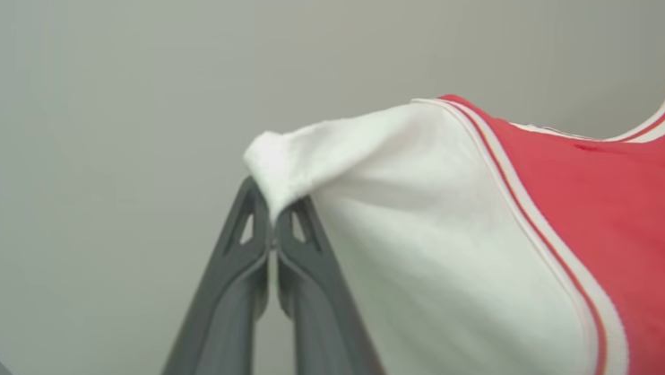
please estimate depth for the plain pale wall at 38,11
Report lengths in cm.
Answer: 32.7 cm
please estimate depth for the surface at 162,269
Report lengths in cm.
Answer: 46.6 cm
please estimate depth for the surface at 614,40
Report lengths in cm.
Answer: 53.5 cm
please estimate depth for the surface at 355,60
Report lengths in cm.
Answer: 44.1 cm
